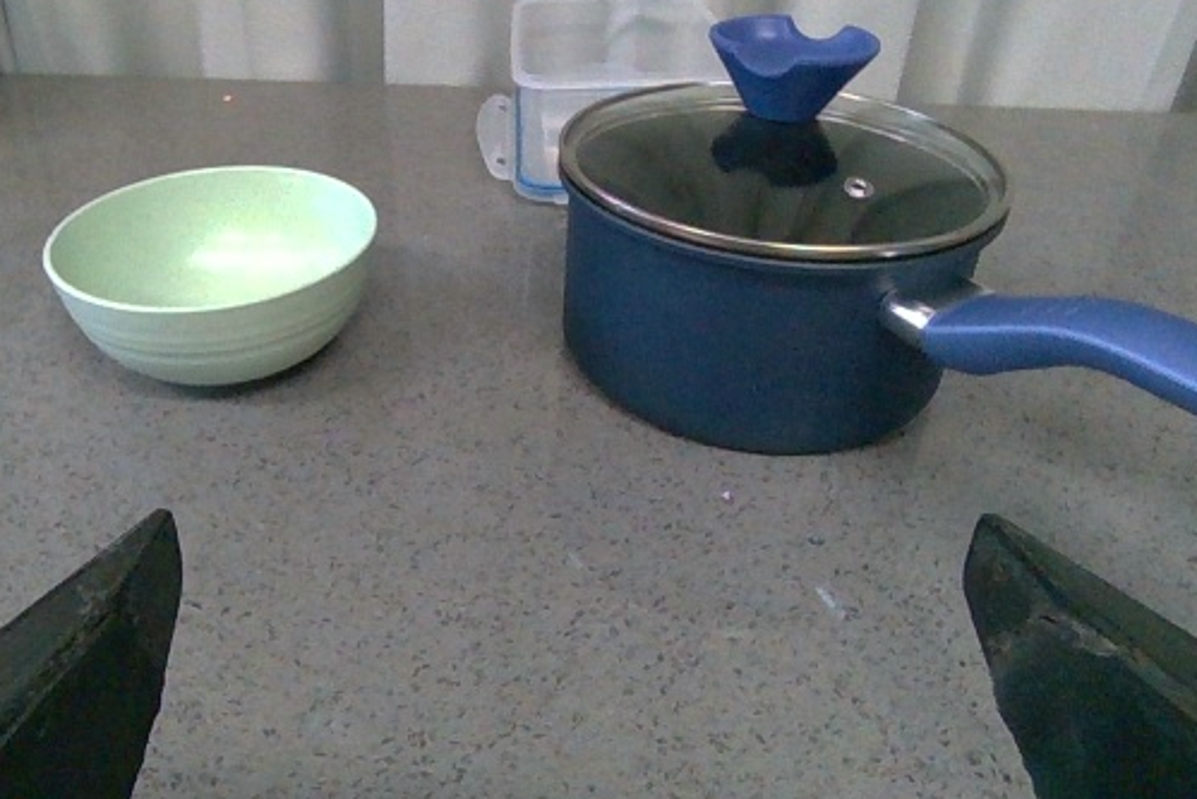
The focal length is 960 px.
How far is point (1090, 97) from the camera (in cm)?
70.9
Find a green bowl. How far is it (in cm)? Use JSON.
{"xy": [212, 277], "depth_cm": 44.1}
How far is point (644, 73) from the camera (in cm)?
72.0
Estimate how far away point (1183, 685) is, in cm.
7.4
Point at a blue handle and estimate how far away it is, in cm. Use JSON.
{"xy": [788, 73], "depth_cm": 33.5}
